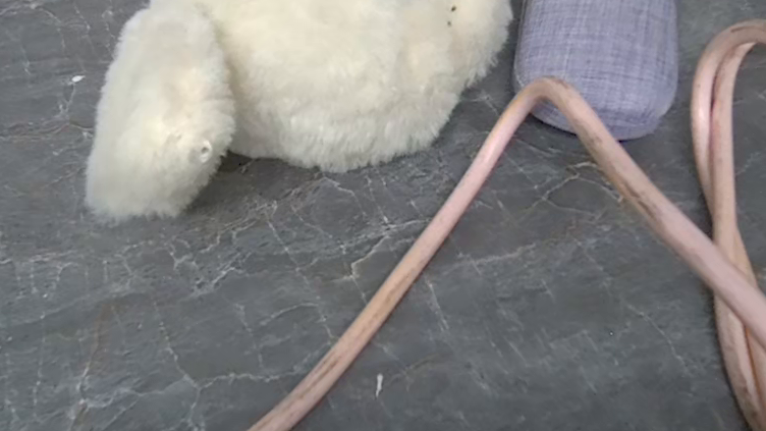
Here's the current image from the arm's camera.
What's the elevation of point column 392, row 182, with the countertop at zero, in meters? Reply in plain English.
Its height is 0.000 meters.
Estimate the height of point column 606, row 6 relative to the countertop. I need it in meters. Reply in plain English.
Its height is 0.038 meters.
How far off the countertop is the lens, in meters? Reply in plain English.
The camera is at 0.189 meters.
